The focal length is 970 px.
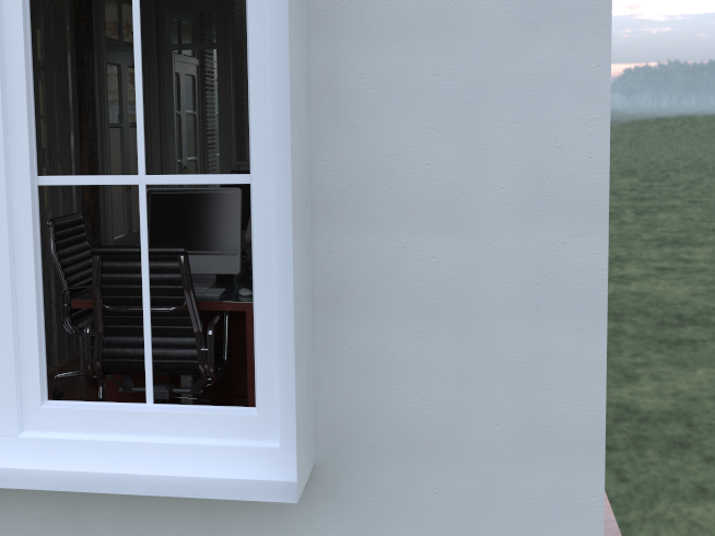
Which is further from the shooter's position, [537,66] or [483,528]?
[483,528]

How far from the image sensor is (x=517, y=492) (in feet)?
7.92

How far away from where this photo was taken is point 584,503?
2398 millimetres

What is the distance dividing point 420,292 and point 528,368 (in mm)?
313

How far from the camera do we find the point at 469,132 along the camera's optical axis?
7.52 feet

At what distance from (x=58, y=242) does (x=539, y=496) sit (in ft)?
11.7

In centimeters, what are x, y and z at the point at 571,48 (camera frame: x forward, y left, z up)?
(224, -49, 50)

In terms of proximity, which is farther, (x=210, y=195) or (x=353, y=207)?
(x=210, y=195)

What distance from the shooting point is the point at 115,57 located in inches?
276

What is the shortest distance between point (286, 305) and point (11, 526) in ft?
3.37

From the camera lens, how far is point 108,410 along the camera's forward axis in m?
2.37

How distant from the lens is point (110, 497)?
99.8 inches

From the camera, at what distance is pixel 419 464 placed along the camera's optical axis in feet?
7.97

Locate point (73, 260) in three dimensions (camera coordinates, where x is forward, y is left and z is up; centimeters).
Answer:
(536, 159, 4)

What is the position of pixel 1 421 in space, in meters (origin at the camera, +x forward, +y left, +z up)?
(2.39, 0.89, -0.38)

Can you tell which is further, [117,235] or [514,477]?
[117,235]

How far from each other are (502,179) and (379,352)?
0.51 metres

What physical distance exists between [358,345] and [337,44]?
732 millimetres

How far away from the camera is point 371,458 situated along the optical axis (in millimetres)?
2440

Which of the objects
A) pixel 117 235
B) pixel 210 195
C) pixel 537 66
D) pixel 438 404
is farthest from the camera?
pixel 117 235

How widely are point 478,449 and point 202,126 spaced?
7439mm

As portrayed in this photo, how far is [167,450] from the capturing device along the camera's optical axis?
2.35 m

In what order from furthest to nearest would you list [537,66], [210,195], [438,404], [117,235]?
[117,235] > [210,195] > [438,404] > [537,66]
